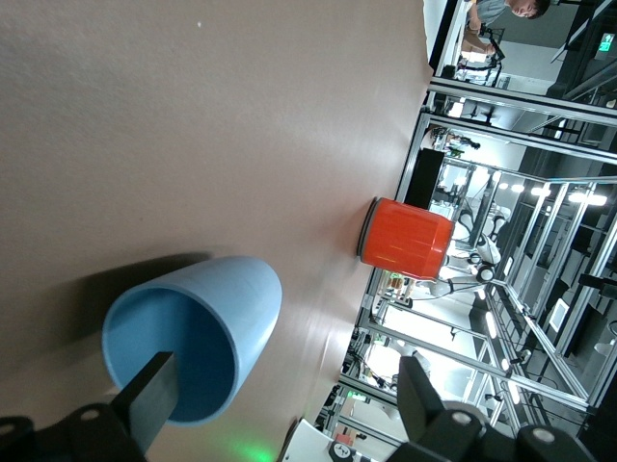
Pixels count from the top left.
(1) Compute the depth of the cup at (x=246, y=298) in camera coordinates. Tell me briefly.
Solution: Looking through the camera, the cup at (x=246, y=298) is about 21.6 centimeters away.
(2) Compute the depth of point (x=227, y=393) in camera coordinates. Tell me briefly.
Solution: Looking through the camera, point (x=227, y=393) is about 19.9 centimeters away.
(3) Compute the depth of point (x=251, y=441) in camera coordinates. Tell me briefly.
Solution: Looking through the camera, point (x=251, y=441) is about 54.0 centimeters away.
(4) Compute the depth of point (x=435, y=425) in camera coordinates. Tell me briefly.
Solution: Looking through the camera, point (x=435, y=425) is about 10.5 centimeters away.
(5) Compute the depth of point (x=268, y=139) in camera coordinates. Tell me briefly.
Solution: Looking through the camera, point (x=268, y=139) is about 31.2 centimeters away.
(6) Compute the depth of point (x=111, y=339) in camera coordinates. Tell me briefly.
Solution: Looking through the camera, point (x=111, y=339) is about 19.3 centimeters away.
